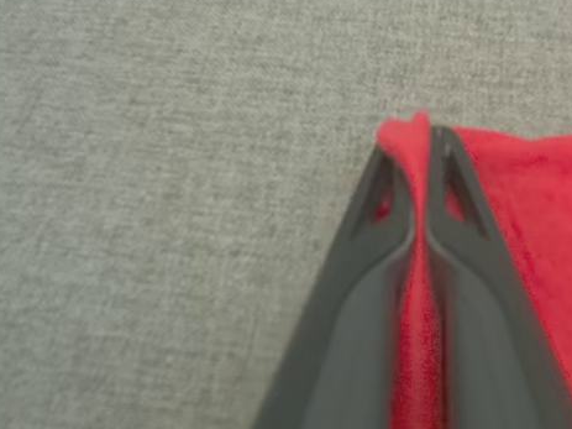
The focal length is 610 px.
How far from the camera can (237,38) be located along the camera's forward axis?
129 millimetres

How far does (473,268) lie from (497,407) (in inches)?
0.71

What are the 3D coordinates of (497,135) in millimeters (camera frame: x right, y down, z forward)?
(40, -15, 108)

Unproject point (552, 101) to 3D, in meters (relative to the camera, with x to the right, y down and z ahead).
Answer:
(0.052, -0.022, 0.110)

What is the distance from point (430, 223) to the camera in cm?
8.3

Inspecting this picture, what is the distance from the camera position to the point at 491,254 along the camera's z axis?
3.02 inches

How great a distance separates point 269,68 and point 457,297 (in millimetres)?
69

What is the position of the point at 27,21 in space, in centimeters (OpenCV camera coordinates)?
(-5.8, -4.4, 14.2)

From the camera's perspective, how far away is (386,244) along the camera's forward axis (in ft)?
0.262

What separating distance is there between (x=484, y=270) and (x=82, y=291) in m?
0.069

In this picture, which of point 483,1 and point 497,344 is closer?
point 497,344

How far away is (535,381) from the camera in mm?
62

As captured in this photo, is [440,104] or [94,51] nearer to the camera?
[440,104]

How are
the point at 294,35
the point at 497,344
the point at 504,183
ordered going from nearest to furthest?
the point at 497,344
the point at 504,183
the point at 294,35

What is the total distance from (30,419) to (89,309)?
0.057ft

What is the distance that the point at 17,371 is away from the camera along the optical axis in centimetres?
10.8

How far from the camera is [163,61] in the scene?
13.0cm

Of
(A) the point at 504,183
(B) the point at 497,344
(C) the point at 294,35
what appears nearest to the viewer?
(B) the point at 497,344

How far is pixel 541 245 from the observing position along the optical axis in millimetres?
97

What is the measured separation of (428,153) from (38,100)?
8.2 cm

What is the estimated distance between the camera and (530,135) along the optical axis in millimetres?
108

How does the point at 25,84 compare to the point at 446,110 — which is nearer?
the point at 446,110

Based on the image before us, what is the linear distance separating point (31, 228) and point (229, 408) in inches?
1.95
